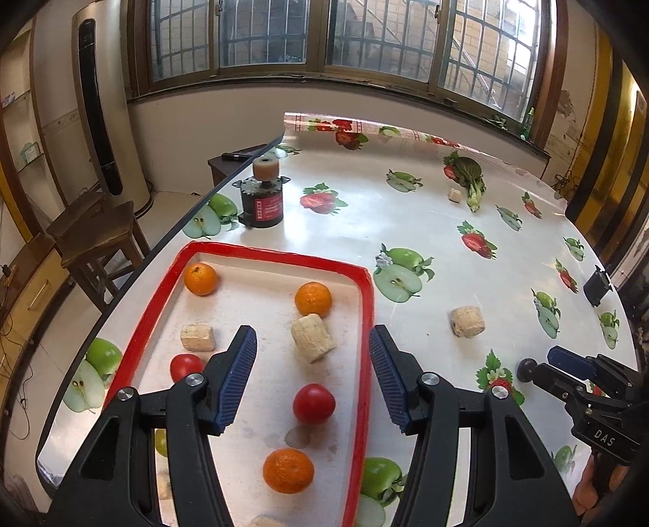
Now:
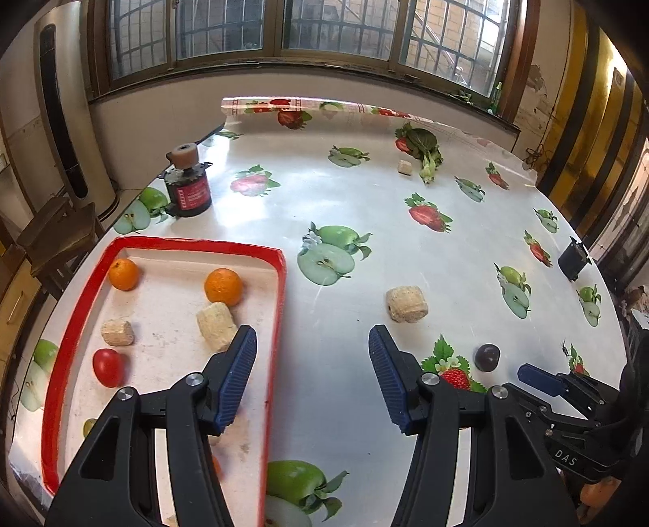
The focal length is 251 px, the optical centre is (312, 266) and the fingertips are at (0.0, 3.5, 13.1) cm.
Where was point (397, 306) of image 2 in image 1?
[462, 323]
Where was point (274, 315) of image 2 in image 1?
[360, 328]
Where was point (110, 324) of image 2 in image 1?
[193, 329]
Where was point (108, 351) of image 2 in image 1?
[190, 356]
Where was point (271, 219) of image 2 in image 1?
[345, 238]
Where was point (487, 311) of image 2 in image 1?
[526, 331]
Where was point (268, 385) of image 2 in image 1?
[359, 391]
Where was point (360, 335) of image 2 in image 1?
[430, 347]
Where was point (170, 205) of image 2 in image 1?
[244, 214]
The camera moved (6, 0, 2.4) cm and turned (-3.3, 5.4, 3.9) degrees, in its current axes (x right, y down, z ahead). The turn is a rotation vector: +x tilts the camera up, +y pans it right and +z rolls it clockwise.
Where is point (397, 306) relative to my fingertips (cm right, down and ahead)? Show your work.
Same point in image 1: (462, 323)
Lens distortion: too large to triangulate
Depth by eye ≈ 21.2 cm
Right of the camera ≈ 7.6 cm
Down from the camera ≈ 3.6 cm
From the fingertips = (right, down, depth) - fingertips = (7.6, 3.6, 21.2) - (0.0, 3.5, 13.1) = (7.6, 0.1, 8.1) cm
Between the fingers? no
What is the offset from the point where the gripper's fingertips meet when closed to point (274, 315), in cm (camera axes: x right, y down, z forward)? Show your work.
Same point in image 1: (360, 328)
Lens distortion: small
With the camera's turn undone = (360, 328) rotated by (3.3, -5.4, -3.9) degrees = (339, 310)
Parallax in x = 339 - 274 = 65 px
Pixels from centre = 339 - 312 = 27 px
Depth = (focal length × move right - pixels from centre × move ahead) / parallax = (251 × 6 - 27 × 2.4) / 65 = (1506 - 64.8) / 65 = 1441.2 / 65 = 22.2 cm
Right of the camera = (x - centre x) × depth / focal length = (274 - 312) × 22.2 / 251 = -3.4 cm
Down from the camera = (y - centre y) × depth / focal length = (315 - 266) × 22.2 / 251 = 4.3 cm
From the fingertips = (right, down, depth) - fingertips = (-3.4, 4.3, 22.2) - (0.0, 3.5, 13.1) = (-3.4, 0.8, 9.1) cm
Between the fingers? no
